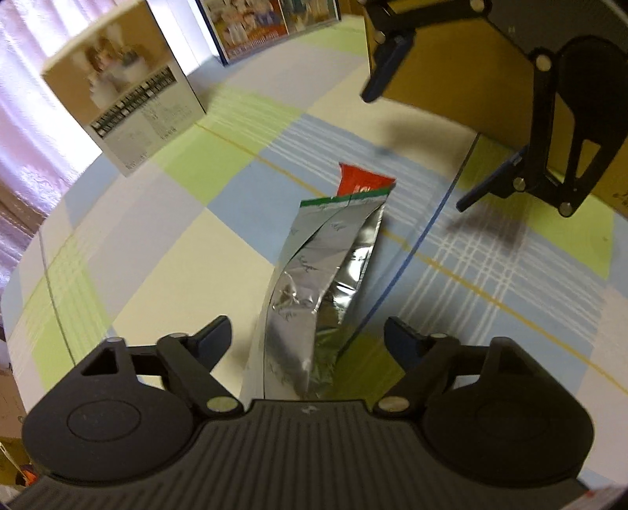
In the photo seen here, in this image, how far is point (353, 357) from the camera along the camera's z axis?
175 mm

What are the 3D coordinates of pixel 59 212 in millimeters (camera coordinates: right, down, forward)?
(-367, -56, 311)

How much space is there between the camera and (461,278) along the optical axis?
182mm

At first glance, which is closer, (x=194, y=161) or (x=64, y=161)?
(x=194, y=161)

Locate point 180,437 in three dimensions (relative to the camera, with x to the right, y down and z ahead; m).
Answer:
(-0.026, 0.038, 0.046)

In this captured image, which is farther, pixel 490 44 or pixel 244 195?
pixel 244 195

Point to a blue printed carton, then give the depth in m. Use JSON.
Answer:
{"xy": [271, 23], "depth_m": 0.346}

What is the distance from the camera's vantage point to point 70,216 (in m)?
0.298

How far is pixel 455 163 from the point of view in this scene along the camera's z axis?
0.223 meters

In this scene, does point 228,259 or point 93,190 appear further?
point 93,190

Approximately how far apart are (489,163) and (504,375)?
220 mm

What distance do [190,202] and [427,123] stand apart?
0.239m

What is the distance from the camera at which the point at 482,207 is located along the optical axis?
20.2 cm

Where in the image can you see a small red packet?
(362, 184)

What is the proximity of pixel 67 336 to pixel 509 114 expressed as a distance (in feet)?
1.556

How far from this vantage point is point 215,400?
62 mm

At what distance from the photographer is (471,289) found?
0.581 feet

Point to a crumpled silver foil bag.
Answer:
(322,270)

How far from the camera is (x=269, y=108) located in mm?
298

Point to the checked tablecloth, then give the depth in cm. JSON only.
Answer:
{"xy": [156, 243], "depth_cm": 24.4}

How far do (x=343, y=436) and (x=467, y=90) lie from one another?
0.268 m

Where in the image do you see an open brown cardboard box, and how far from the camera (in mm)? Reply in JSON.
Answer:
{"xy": [451, 70], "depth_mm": 195}
